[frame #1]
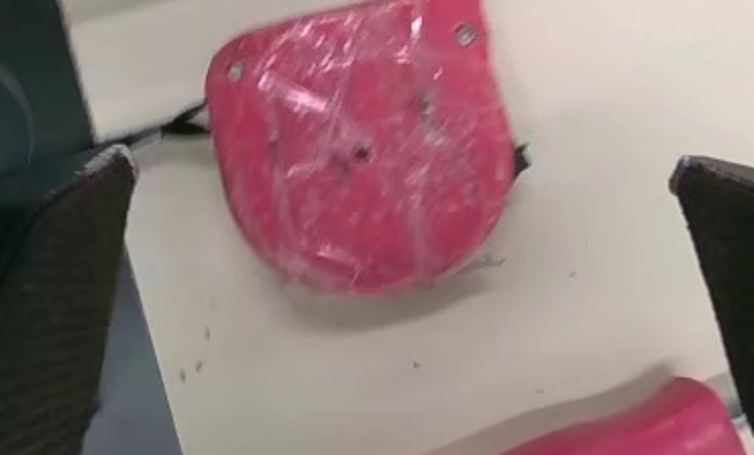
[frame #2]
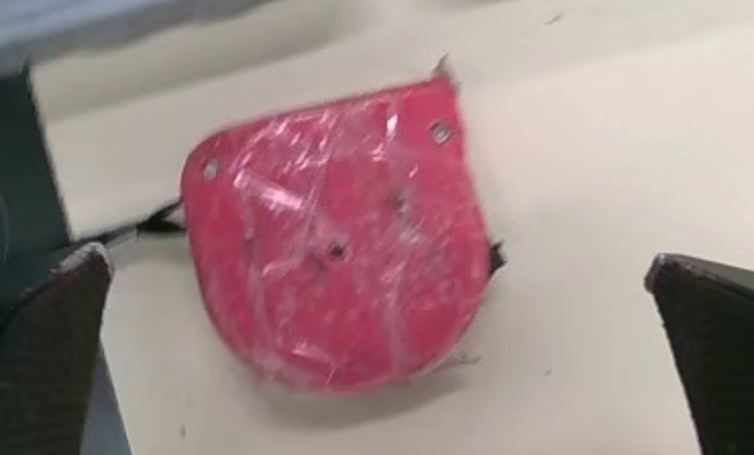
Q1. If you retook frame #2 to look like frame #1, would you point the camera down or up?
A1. down

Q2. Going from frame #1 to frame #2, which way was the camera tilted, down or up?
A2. up

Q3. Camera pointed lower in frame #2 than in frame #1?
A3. no

